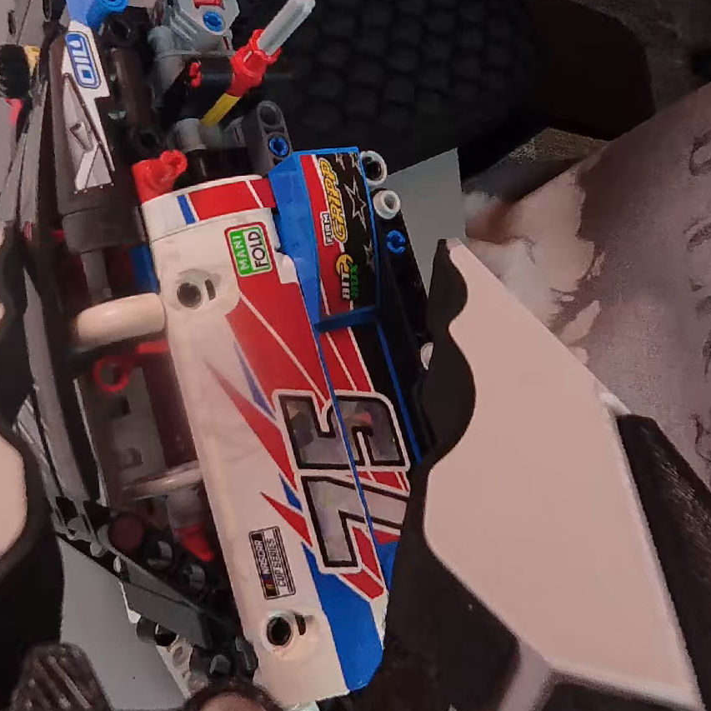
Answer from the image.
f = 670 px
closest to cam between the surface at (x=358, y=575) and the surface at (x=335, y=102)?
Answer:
The surface at (x=358, y=575).
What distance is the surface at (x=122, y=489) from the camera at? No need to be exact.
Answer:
5 inches.
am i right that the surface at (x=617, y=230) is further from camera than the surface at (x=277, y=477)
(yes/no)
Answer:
Yes.
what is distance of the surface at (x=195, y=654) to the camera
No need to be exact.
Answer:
6 inches.
